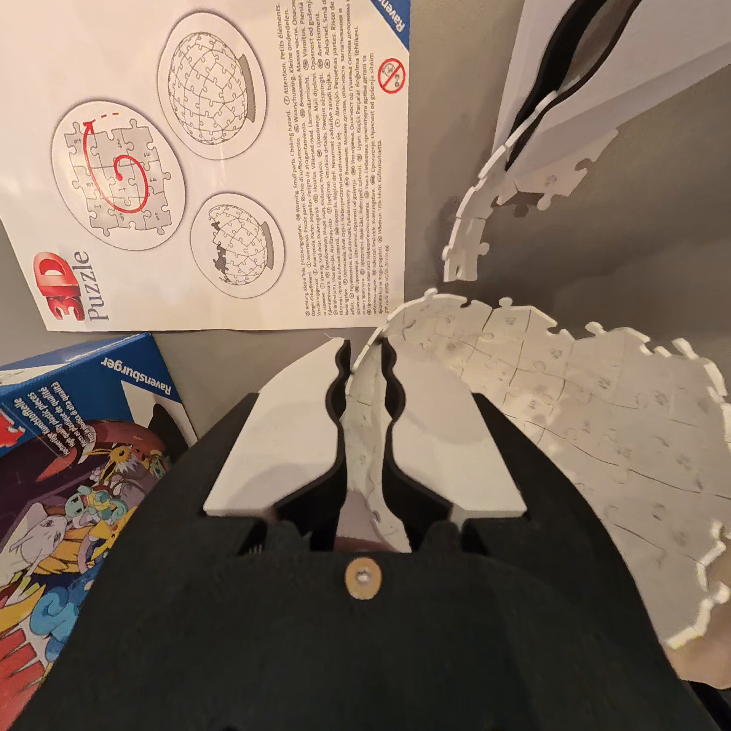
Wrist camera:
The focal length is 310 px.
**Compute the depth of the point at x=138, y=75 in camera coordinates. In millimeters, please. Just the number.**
136

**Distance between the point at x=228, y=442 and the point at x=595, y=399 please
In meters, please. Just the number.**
0.14

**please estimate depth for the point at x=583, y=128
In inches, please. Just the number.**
3

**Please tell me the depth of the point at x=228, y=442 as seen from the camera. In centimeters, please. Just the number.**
8

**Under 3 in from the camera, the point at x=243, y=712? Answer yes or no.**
yes

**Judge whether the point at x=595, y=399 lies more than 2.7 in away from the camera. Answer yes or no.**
yes

